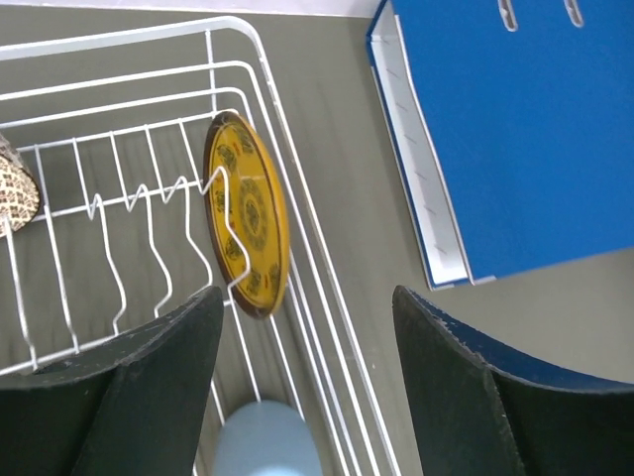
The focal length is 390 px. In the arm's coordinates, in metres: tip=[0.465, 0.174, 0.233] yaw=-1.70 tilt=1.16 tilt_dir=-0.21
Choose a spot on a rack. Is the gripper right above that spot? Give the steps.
Rack: pixel (113, 161)
Where the gripper would land: (270, 326)
Offset right in the picture ≈ -0.147 m
Offset up in the picture ≈ 0.142 m
Picture right, in the arm's axes = (cos(yaw), sin(yaw)) = (cos(-1.70), sin(-1.70)) = (-0.129, -0.992)
Picture up, in the arm's axes = (-sin(yaw), cos(yaw)) = (0.992, -0.129)
Move = offset right × picture right + offset up × picture up = -0.147 × (-0.129, -0.992) + 0.142 × (0.992, -0.129) = (0.160, 0.128) m
New position = tip + move = (0.465, 0.174) + (0.160, 0.128) = (0.625, 0.302) m
Length of the move = √(0.160² + 0.128²) = 0.205 m
Lined up (within 0.02 m)? 0.205 ≥ 0.02, so no
